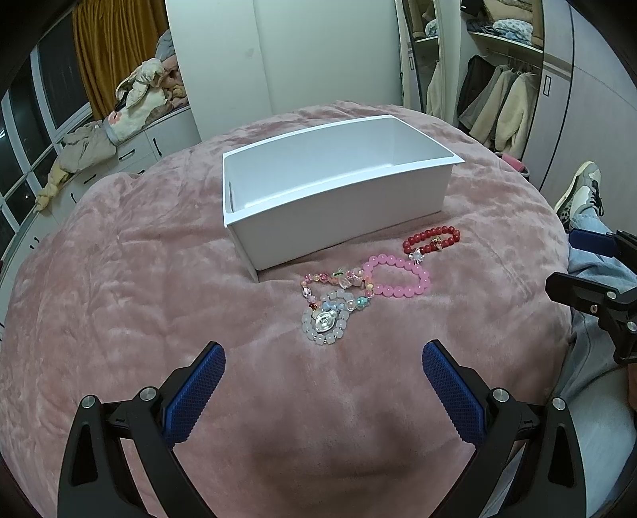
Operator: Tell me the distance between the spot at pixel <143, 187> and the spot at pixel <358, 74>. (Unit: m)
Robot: ~1.27 m
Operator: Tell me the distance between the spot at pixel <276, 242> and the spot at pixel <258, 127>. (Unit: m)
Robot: ~0.50 m
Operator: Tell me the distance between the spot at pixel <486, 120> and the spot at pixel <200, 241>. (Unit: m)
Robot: ~1.86 m
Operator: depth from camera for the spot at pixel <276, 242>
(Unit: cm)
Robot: 27 cm from the camera.
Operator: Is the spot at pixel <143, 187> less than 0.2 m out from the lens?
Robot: Nope
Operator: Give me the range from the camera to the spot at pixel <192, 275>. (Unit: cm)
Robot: Roughly 29 cm.
